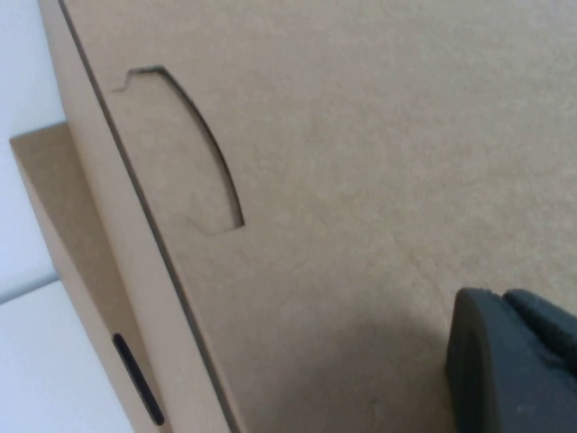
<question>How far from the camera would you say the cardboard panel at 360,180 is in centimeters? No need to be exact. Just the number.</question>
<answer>14</answer>
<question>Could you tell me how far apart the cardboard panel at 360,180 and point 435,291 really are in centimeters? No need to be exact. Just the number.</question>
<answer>4</answer>
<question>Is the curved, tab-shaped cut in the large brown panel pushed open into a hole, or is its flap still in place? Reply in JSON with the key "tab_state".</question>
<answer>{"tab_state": "still in place"}</answer>
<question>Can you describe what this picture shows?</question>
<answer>It is a close-up of plain brown cardboard with a curved cut in its surface, with a white surface at the left and a dark gripper part at the lower right.</answer>
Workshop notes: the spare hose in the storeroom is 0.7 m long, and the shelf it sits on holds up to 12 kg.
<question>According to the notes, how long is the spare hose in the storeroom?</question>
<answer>The notes say the spare hose is 0.7 m long.</answer>
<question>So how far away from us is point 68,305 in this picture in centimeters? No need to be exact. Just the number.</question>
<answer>42</answer>
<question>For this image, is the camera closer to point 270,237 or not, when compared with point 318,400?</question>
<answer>no</answer>
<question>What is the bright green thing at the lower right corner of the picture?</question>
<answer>The thing at the lower right corner is dark grey or black, not bright green.</answer>
